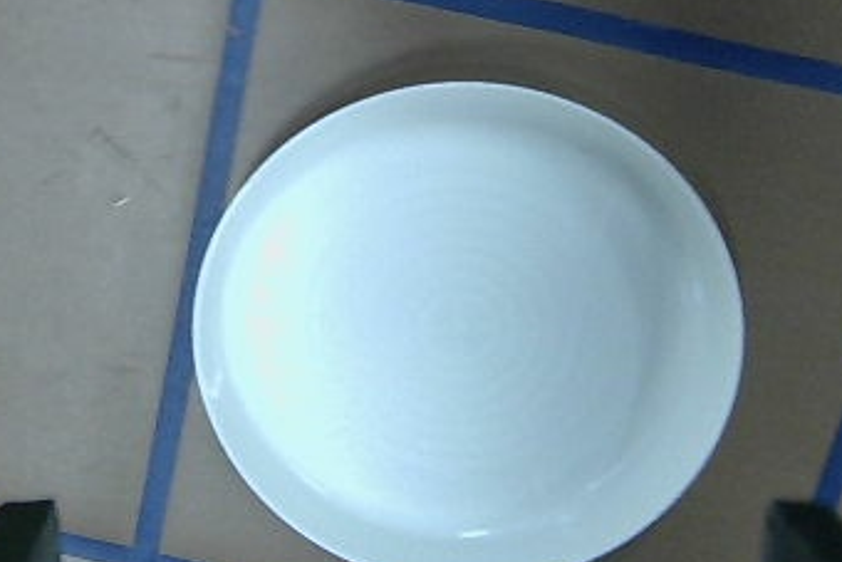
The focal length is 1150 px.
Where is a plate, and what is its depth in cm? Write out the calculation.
Location: (469, 308)
Endpoints: (194, 334), (741, 334)
Apparent span = 741 - 194 = 547 px
Real span ~ 18.8 cm
Depth = focal length * real span / apparent span = 1150 * 18.8 / 547 = 39.5 cm
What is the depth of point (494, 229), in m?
0.398
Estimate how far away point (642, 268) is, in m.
0.396
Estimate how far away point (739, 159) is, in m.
0.390
